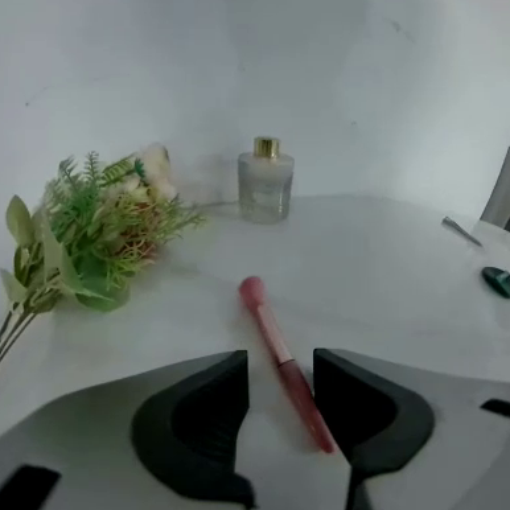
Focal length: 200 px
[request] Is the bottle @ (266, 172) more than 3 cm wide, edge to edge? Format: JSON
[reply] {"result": true}
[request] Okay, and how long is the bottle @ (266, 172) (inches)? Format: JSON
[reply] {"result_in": 3.8}
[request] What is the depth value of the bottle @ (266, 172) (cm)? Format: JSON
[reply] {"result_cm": 20.7}
